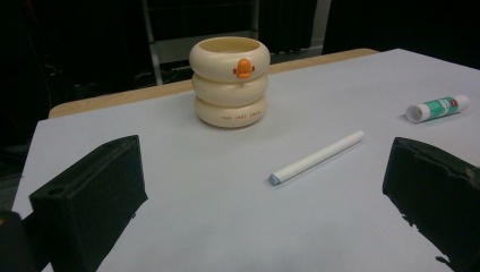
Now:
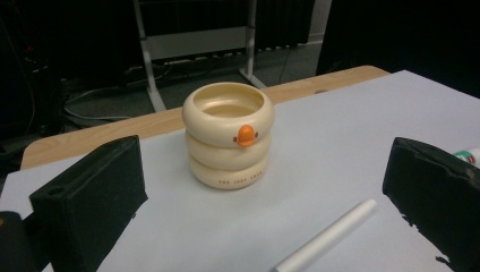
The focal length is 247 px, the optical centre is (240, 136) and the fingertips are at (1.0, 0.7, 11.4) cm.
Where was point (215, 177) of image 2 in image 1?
[219, 114]
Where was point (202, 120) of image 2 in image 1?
[206, 58]
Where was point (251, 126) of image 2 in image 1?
[249, 59]
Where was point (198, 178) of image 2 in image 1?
[204, 119]
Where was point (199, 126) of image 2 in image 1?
[204, 63]
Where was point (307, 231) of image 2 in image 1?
[301, 154]
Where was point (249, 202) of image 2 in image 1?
[249, 137]
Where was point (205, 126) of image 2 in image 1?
[209, 62]
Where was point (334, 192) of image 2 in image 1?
[327, 129]
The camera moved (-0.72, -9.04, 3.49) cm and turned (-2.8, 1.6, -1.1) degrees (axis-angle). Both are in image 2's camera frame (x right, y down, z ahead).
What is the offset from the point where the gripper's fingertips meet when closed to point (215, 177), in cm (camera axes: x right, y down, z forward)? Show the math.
Same point in image 1: (219, 114)
Lens distortion: small
Corrected for the turn = (219, 114) rotated by (2.8, -1.6, 1.1) degrees = (212, 101)
Disparity in y = 101 - 177 = -76 px
Pixels from centre = 101 - 136 = -35 px
Depth = (focal length · move down - pixels from centre · move ahead) / disparity = (247 · (-9.04) - (-35) · 3.49) / (-76) = (-2232.88 - (-122.15)) / (-76) = -2110.73 / (-76) = 27.8 cm
Right of the camera = (x - centre x) · depth / focal length = (215 - 240) · 27.8 / 247 = -2.8 cm
Down from the camera = (y - centre y) · depth / focal length = (177 - 136) · 27.8 / 247 = 4.6 cm
From the fingertips = (right, down, depth) - fingertips = (-2.8, 4.6, 27.8) - (1.0, 0.7, 11.4) = (-3.8, 3.9, 16.4) cm
Between the fingers? no
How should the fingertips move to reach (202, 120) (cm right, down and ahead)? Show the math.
Same point in image 1: (206, 58)
Lens distortion: small
Corrected for the turn = (206, 58) rotated by (2.8, -1.6, 1.1) degrees = (200, 43)
Disparity in y = 43 - 120 = -77 px
Pixels from centre = 43 - 136 = -93 px
Depth = (focal length · move down - pixels from centre · move ahead) / disparity = (247 · (-9.04) - (-93) · 3.49) / (-77) = (-2232.88 - (-324.57)) / (-77) = -1908.31 / (-77) = 24.8 cm
Right of the camera = (x - centre x) · depth / focal length = (202 - 240) · 24.8 / 247 = -3.8 cm
Down from the camera = (y - centre y) · depth / focal length = (120 - 136) · 24.8 / 247 = -1.6 cm
From the fingertips = (right, down, depth) - fingertips = (-3.8, -1.6, 24.8) - (1.0, 0.7, 11.4) = (-4.8, -2.3, 13.4) cm
Between the fingers? no
